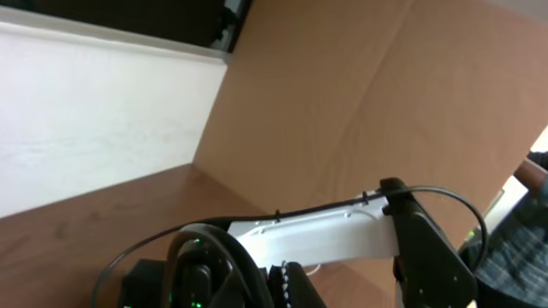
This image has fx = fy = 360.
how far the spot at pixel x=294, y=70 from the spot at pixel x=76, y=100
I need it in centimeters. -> 57.9
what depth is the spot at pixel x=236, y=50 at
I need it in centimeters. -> 109.5
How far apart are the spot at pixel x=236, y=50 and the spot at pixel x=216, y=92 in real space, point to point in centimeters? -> 14.9
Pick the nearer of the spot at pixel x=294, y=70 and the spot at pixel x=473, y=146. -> spot at pixel x=473, y=146
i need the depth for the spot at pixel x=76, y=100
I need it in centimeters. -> 68.3
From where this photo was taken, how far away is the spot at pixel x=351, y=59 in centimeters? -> 96.6
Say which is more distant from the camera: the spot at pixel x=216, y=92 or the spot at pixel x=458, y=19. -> spot at pixel x=216, y=92
